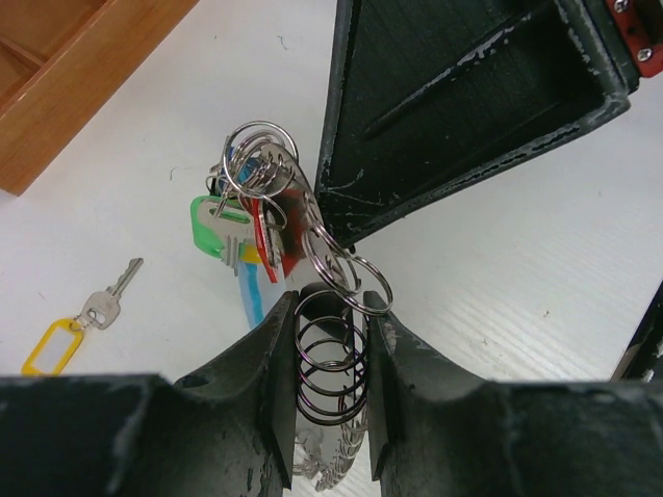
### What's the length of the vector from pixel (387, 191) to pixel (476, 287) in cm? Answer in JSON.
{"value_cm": 16}

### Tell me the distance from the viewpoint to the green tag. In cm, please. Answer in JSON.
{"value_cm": 16}

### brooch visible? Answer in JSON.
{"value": false}

